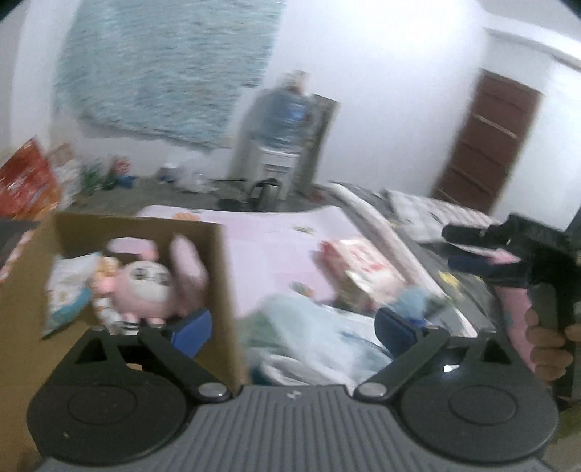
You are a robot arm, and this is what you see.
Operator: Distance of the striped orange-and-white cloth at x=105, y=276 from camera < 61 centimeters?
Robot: yep
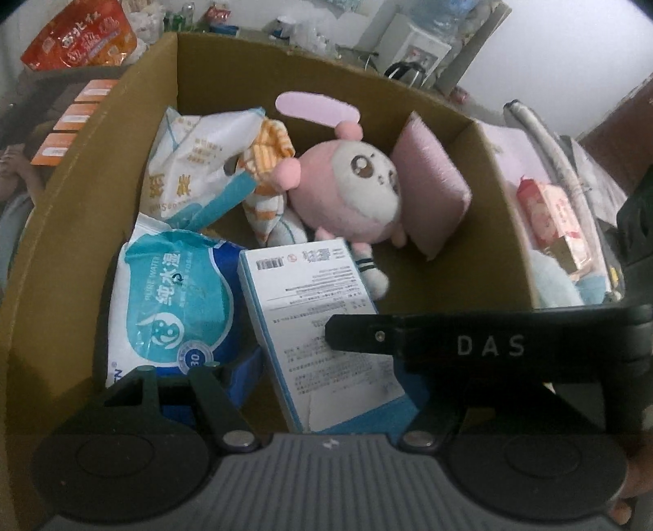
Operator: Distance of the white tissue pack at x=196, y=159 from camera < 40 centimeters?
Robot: yep
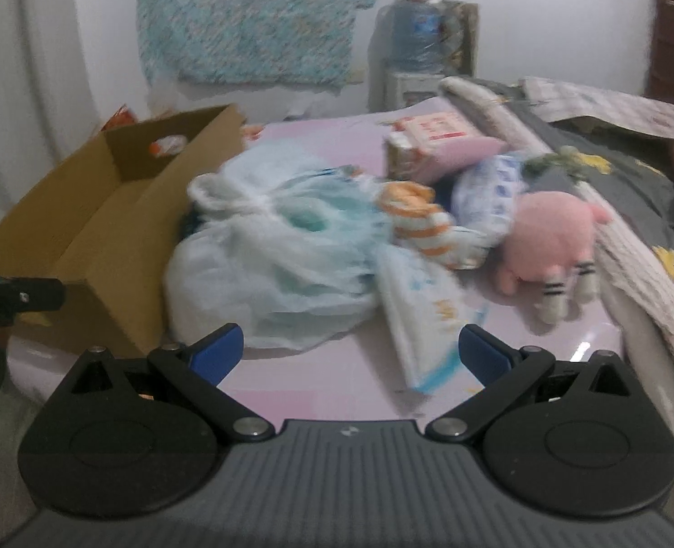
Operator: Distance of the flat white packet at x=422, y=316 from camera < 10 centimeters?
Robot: nope
